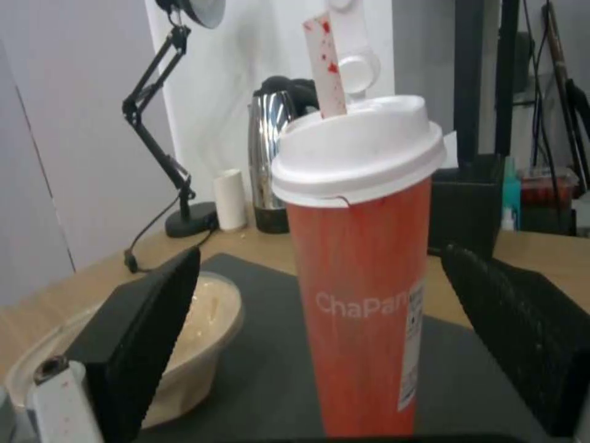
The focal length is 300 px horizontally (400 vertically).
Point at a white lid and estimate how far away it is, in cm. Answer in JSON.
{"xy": [361, 155], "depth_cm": 11.7}
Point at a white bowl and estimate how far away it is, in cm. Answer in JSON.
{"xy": [183, 394], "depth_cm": 26.0}
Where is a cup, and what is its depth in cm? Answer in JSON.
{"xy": [351, 173], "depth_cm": 11.8}
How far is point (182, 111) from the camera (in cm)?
102.9
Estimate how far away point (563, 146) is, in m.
2.161
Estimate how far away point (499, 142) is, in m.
1.023
